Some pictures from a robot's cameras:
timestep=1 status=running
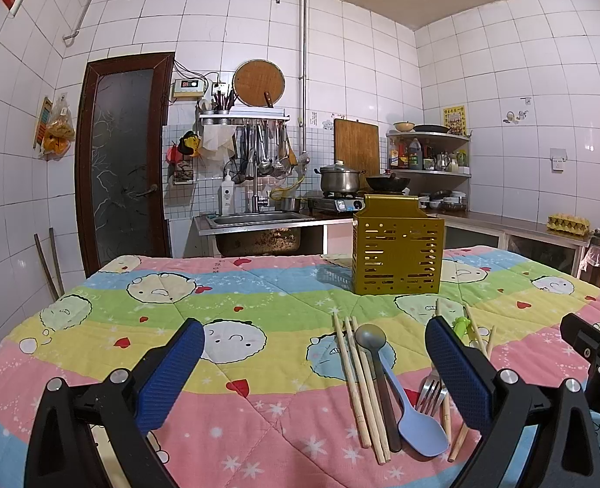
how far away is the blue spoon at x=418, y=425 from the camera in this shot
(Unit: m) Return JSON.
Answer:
{"value_m": 0.16}
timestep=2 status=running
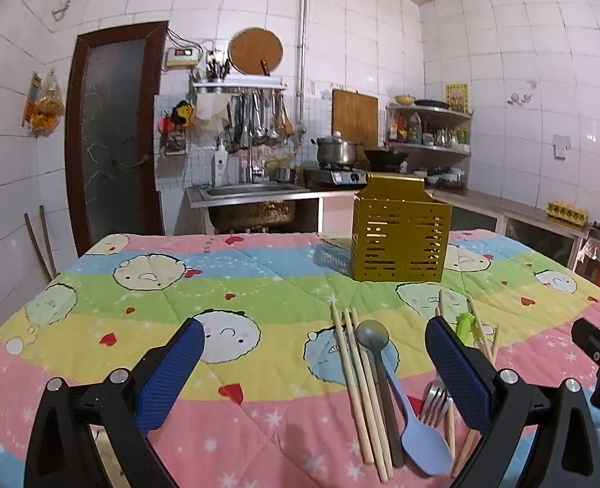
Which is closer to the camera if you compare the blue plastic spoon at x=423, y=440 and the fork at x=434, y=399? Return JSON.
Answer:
{"value": "blue plastic spoon"}
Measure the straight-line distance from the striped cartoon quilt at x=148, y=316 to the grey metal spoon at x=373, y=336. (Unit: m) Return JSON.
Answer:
{"value_m": 0.27}
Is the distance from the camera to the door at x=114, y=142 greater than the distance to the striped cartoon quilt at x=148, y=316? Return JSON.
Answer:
{"value": true}
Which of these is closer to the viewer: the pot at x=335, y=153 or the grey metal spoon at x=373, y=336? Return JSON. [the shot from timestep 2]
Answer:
{"value": "grey metal spoon"}
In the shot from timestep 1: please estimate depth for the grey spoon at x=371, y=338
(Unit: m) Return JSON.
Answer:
{"value_m": 0.27}
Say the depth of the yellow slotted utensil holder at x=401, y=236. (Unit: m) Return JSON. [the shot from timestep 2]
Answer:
{"value_m": 0.39}
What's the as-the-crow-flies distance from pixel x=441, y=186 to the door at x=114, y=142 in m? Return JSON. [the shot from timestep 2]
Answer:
{"value_m": 2.33}
